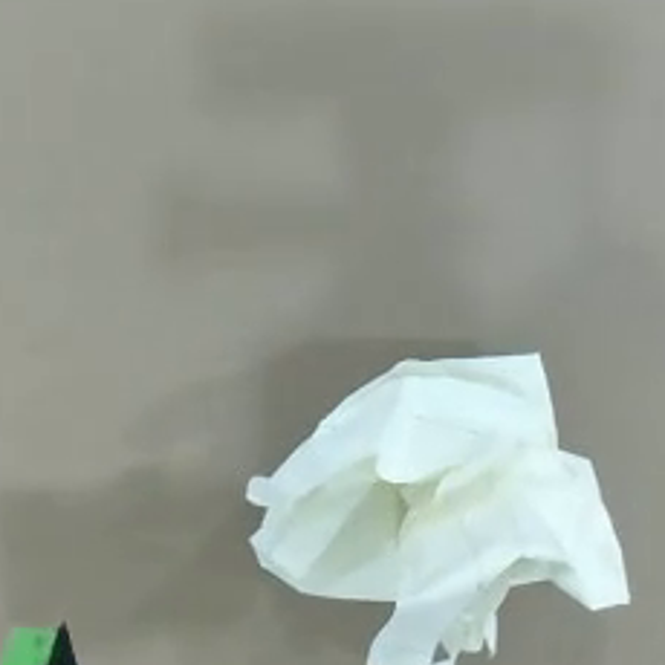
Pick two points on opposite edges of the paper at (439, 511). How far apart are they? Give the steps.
True size ≈ 5.8 cm
Edge pixels: (278, 577), (576, 457)
Size in pixels = √((576 - 278)² + (577 - 457)²) = 321 px
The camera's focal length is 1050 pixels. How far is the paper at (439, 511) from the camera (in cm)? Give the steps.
Depth = focal length × true size / size in pixels = 1050 × 5.8 / 321 = 19.0 cm
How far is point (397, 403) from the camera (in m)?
0.177
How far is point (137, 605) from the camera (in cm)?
20.2
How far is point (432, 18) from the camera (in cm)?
19.4
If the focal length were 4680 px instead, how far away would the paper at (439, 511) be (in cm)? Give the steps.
Depth = focal length × true size / size in pixels = 4680 × 5.8 / 321 = 84.6 cm
